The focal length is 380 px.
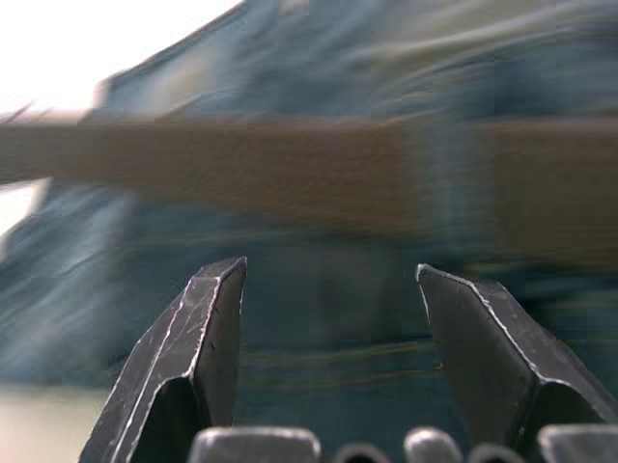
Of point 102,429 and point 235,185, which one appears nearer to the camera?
point 102,429

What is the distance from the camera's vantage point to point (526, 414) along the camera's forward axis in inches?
2.35

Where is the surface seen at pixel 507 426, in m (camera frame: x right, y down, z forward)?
(0.033, 0.033, 0.063)

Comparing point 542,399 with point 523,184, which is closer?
point 542,399

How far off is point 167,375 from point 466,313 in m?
0.056

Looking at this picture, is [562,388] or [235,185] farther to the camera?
[235,185]

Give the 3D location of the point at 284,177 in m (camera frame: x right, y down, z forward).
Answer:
(-0.008, -0.017, 0.118)

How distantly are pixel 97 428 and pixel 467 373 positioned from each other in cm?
6.5

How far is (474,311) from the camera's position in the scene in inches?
2.84

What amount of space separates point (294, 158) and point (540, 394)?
8.5 centimetres

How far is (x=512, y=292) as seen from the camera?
9.4cm

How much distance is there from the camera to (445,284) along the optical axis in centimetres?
8.4

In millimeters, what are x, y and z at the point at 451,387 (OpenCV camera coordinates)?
(31, 34, 82)

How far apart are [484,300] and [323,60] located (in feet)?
0.696

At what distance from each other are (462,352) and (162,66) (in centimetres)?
46.0

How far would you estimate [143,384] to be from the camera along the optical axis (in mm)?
56

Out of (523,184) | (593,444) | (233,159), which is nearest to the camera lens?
(593,444)

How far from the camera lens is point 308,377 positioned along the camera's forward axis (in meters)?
0.120

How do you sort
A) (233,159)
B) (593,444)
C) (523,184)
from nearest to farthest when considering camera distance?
1. (593,444)
2. (523,184)
3. (233,159)

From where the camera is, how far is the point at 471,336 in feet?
0.239

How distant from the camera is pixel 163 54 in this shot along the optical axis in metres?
0.456

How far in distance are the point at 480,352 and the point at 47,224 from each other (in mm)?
347

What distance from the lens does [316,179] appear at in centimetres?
11.4
